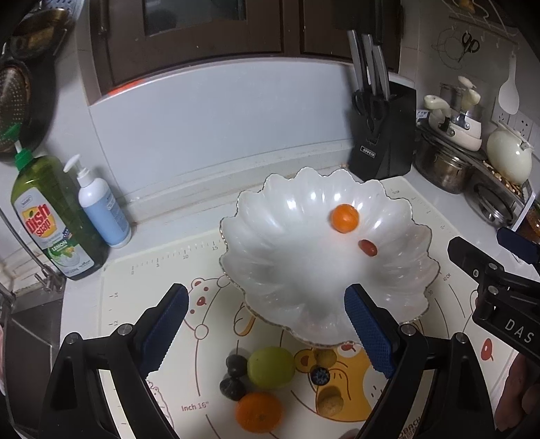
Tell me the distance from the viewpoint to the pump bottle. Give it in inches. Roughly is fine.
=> 10
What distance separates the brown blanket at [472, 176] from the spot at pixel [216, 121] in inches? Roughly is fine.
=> no brown blanket visible
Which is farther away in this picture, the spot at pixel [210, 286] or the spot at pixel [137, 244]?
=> spot at pixel [137, 244]
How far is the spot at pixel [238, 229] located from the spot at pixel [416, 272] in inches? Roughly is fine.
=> 10
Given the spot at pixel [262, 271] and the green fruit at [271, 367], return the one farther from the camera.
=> spot at pixel [262, 271]
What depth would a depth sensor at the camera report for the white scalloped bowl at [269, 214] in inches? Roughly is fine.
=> 13
